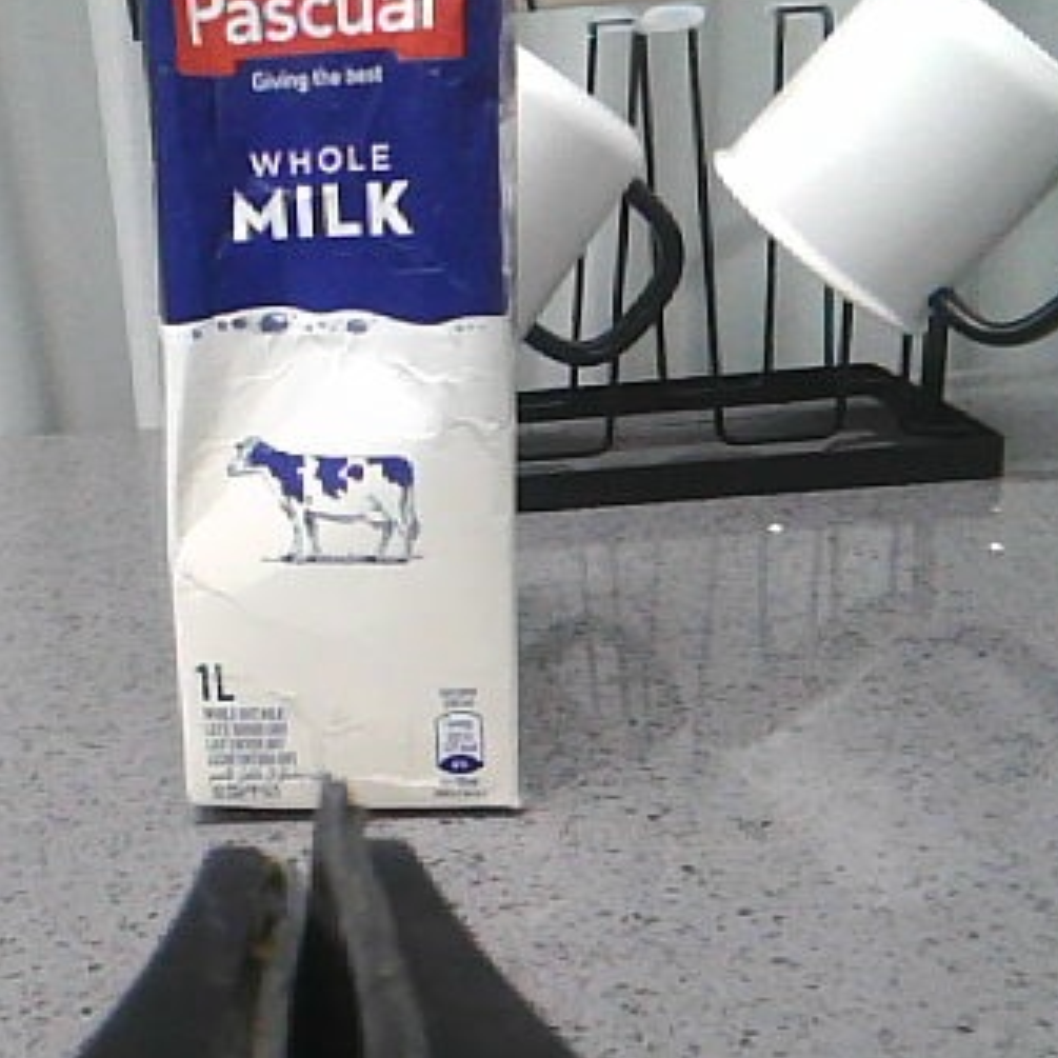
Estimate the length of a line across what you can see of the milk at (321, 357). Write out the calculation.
True size ~ 7.1 cm
Edges: (163, 370), (512, 342)
Size in the image = sqrt((512 - 163)**2 + (370 - 342)**2) = 350 px
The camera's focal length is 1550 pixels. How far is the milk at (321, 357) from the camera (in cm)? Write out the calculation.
Distance from the camera = focal length * true size / size in the image = 1550 * 7.1 / 350 = 31.4 cm
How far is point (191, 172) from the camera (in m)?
0.305
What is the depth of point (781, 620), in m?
0.447
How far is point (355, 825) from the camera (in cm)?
11.5
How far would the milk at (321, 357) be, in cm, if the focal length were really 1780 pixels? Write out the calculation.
Distance from the camera = focal length * true size / size in the image = 1780 * 7.1 / 350 = 36.1 cm
